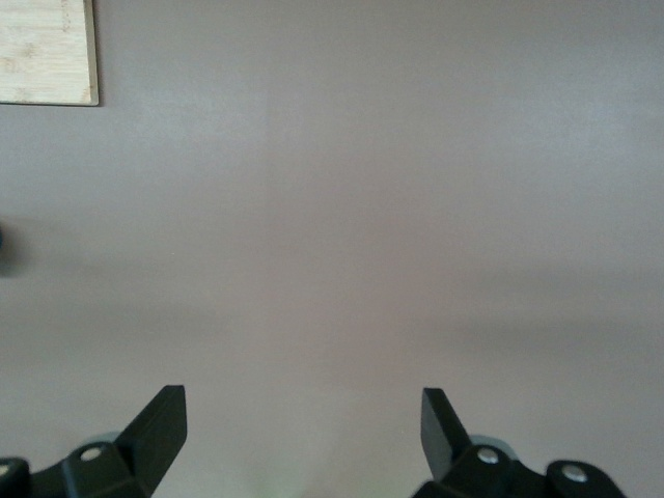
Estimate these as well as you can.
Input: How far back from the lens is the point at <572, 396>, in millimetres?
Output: 567 mm or so.
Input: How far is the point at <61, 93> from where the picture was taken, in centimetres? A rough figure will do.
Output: 53 cm, roughly.
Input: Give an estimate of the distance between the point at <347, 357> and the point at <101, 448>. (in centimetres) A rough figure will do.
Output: Looks like 48 cm.
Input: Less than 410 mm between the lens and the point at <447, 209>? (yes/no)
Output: No
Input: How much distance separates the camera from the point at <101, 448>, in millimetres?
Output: The point at <101, 448> sits about 118 mm away.
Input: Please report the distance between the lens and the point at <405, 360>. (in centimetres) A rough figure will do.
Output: Maybe 58 cm.
